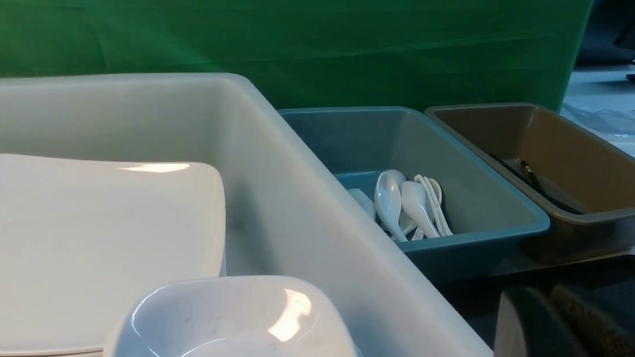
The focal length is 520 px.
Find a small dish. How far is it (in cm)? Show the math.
Position in the image: (240, 334)
Edge pixels: (111, 334), (349, 334)
Size in the image = 349 - 111 = 238 px
True size ≈ 12.8 cm
Depth = focal length * true size / size in the image = 520 * 12.8 / 238 = 28.0 cm
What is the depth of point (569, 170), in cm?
77.2
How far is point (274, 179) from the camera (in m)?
0.484
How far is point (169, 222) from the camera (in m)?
0.471
